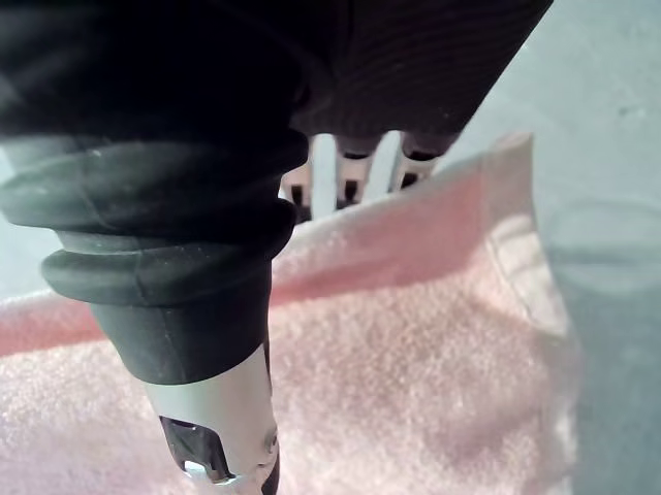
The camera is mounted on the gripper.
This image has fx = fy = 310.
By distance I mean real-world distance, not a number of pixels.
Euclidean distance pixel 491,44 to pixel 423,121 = 2.8 cm
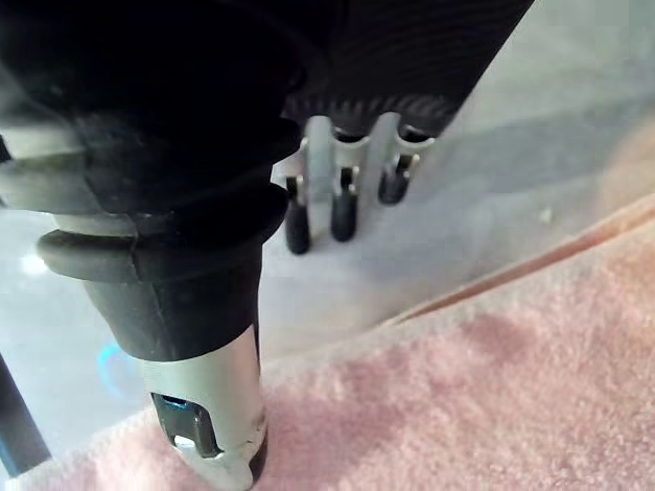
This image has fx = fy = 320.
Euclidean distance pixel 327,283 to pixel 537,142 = 12.3 cm
